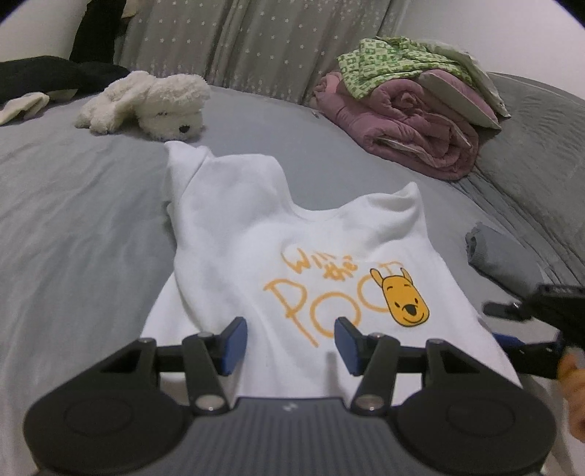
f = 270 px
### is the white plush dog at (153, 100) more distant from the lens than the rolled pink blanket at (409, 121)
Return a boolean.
false

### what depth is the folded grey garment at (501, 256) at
That's 36.8 centimetres.

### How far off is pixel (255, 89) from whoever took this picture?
Around 187.1 centimetres.

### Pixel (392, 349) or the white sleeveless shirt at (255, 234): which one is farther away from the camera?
It would be the white sleeveless shirt at (255, 234).

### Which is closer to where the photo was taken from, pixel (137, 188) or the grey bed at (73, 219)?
It looks like the grey bed at (73, 219) is nearer.

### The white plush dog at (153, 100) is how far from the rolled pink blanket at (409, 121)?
That's roughly 75.8 centimetres.

